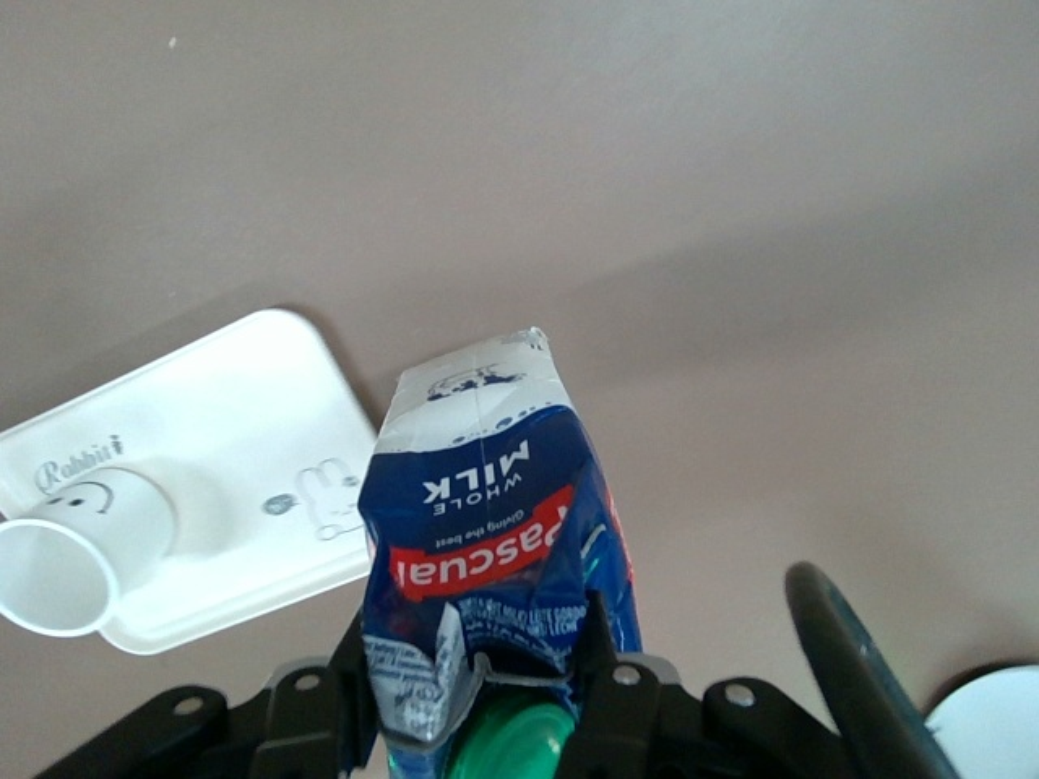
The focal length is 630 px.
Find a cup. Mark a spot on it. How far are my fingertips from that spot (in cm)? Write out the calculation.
Where the fingertips would meet: pixel (482, 620), depth: about 16.4 cm
Cup: pixel (94, 539), depth: about 41.2 cm
Ahead = object depth - fingertip depth = 41.2 - 16.4 = 24.8 cm
Right of the fingertips: about -27.3 cm
Down from the fingertips: about 3.8 cm
Distance = sqrt(ahead^2 + right^2 + down^2) = sqrt(24.8^2 + (-27.3)^2 + 3.8^2) = 37.1 cm
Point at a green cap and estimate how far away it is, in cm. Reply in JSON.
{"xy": [513, 737], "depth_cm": 12.2}
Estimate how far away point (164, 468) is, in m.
0.480
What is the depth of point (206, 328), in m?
0.445
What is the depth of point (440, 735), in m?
0.117
